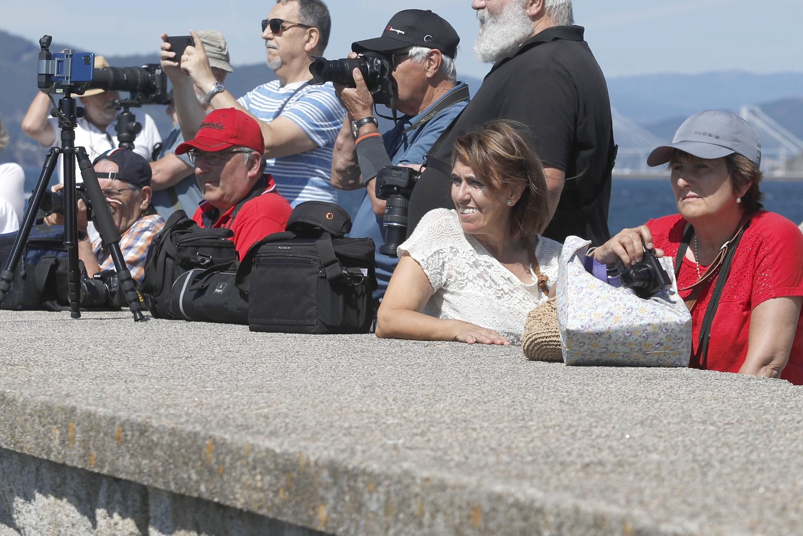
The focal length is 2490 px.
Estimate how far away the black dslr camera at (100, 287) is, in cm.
1015.6
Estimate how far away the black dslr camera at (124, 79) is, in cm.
1143.0
